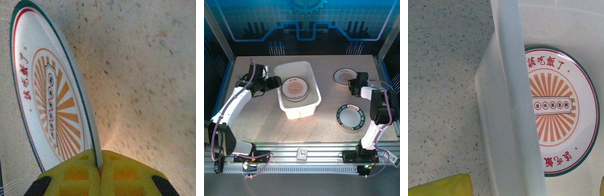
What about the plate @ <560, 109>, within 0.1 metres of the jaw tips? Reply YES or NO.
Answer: NO.
